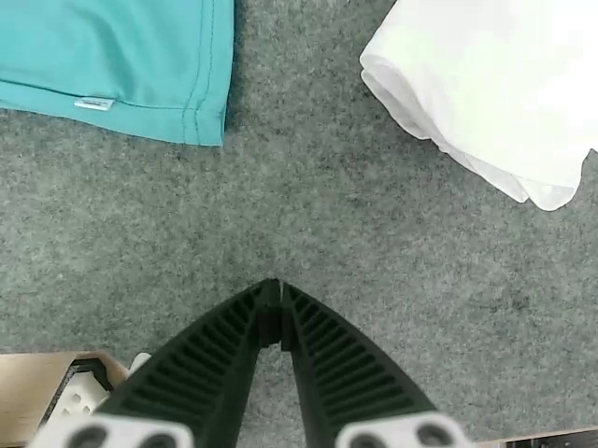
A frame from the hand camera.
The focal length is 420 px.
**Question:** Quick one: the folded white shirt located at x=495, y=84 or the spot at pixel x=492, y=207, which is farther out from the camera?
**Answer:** Probably the spot at pixel x=492, y=207.

